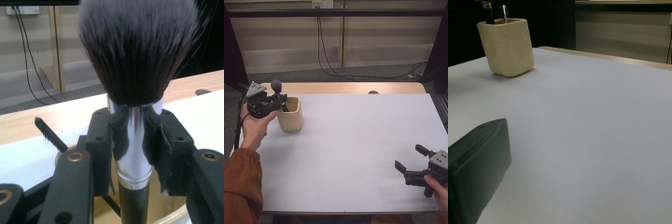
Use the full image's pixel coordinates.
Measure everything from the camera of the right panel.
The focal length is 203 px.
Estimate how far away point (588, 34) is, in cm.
173.6
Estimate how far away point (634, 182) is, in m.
0.190
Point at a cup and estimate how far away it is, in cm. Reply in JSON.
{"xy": [506, 46], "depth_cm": 40.1}
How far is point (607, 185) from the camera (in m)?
0.189
